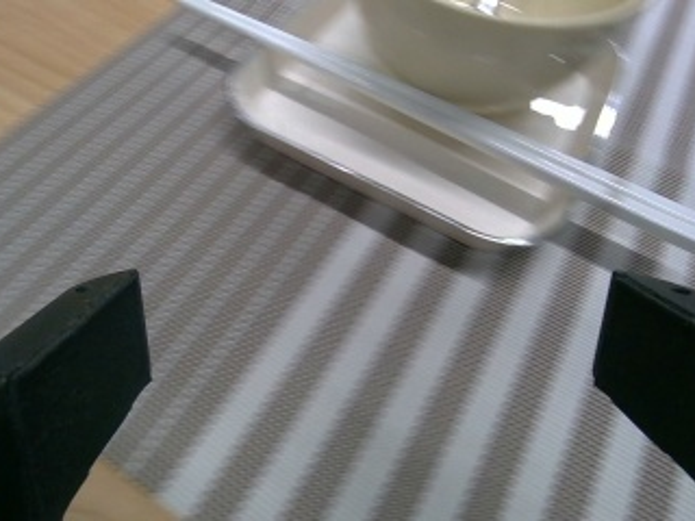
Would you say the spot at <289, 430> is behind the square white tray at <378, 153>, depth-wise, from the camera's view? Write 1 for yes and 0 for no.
0

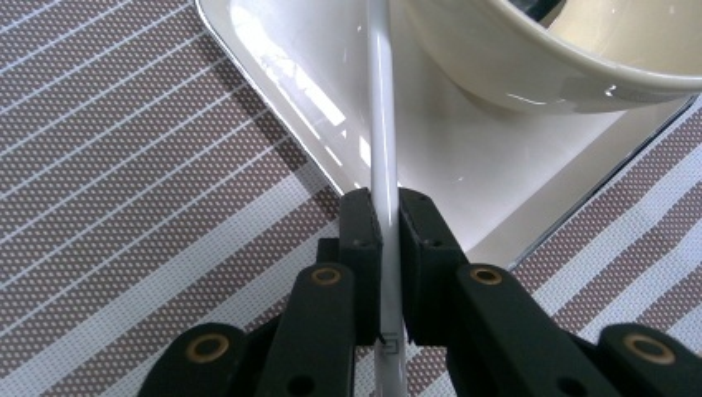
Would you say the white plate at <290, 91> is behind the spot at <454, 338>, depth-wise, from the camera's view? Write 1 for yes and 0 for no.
1

